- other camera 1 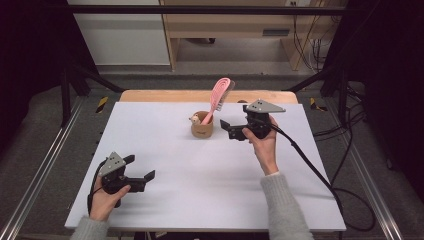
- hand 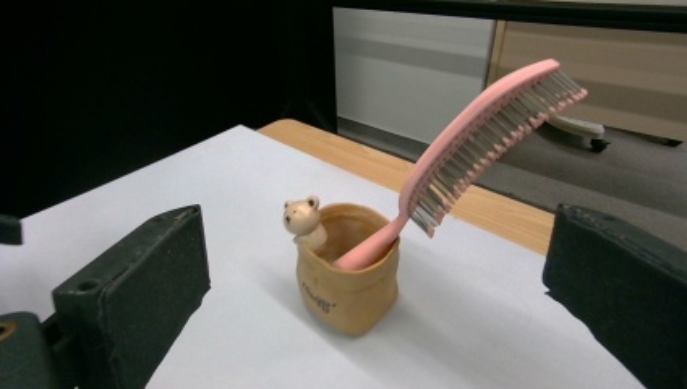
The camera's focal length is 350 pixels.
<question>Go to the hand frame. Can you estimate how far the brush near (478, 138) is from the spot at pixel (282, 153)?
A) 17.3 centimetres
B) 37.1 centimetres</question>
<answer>B)</answer>
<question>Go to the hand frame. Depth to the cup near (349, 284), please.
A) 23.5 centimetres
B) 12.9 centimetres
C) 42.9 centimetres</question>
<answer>A)</answer>
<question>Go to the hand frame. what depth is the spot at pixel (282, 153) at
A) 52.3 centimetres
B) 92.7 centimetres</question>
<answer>A)</answer>
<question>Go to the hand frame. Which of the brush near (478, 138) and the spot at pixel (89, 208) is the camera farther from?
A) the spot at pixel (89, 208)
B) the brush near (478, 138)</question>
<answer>A)</answer>
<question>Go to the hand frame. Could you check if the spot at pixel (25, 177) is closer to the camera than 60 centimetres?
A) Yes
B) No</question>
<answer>B)</answer>
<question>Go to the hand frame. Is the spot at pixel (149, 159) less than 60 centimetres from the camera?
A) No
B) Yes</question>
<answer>A)</answer>
